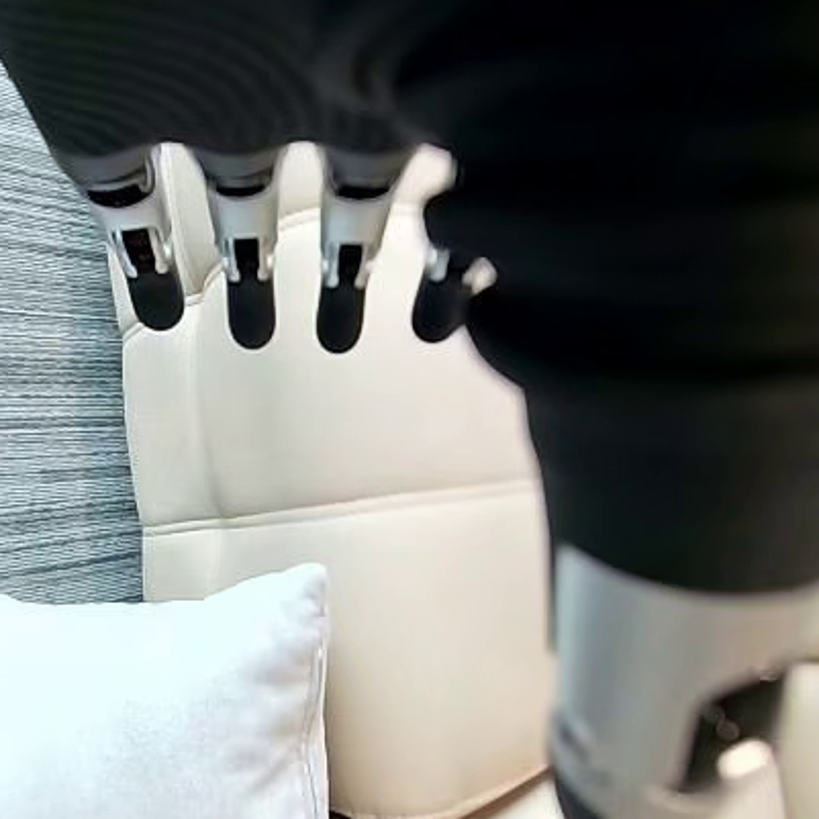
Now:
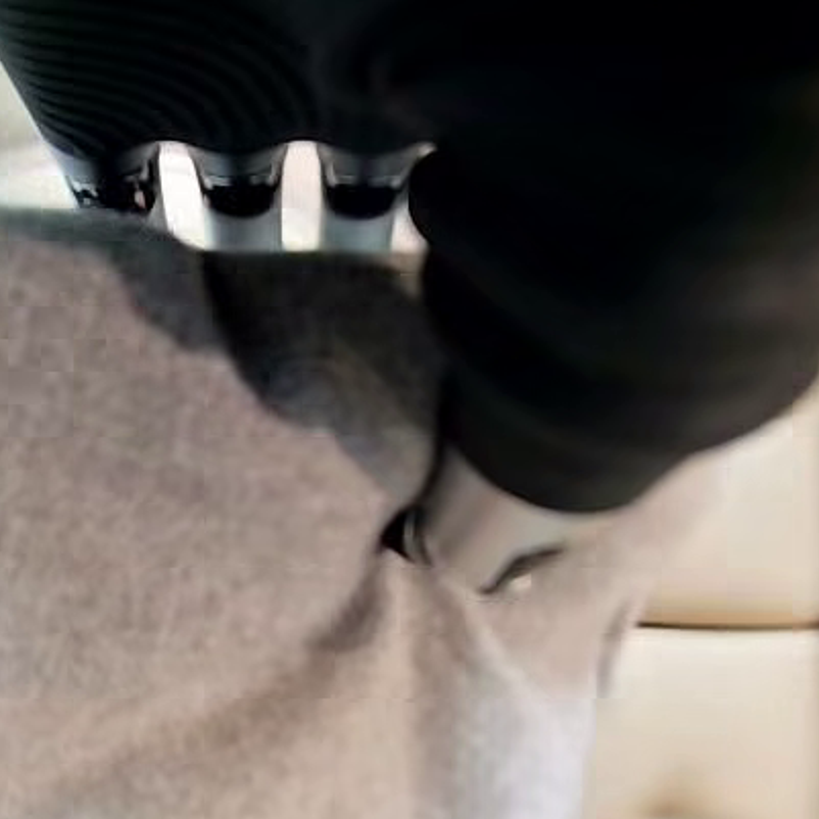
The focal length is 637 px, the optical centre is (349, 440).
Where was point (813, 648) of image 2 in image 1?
out of view
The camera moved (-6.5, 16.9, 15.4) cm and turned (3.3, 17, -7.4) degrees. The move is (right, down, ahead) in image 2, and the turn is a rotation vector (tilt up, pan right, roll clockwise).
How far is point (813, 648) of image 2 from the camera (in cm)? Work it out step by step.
Match in image 1: out of view, so can't triangulate
Estimated depth ≈ 77.5 cm
